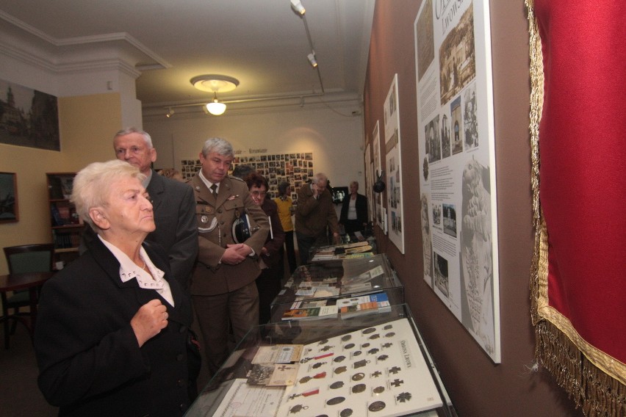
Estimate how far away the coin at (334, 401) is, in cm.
124.1
